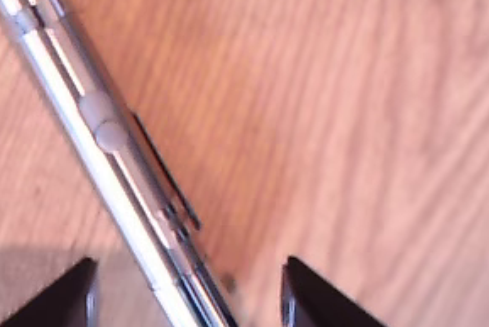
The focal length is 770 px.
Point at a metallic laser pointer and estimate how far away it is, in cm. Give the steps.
Pixel: (158, 222)
Opposite edges: (83, 163), (144, 129)
Apparent span = √((144 - 83)² + (163 - 129)²) = 70 px
Actual span ≈ 1.7 cm
Depth = focal length × actual span / apparent span = 770 × 1.7 / 70 = 18.7 cm
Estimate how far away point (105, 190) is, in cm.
18.1
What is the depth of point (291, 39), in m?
0.20
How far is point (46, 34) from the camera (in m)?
0.17
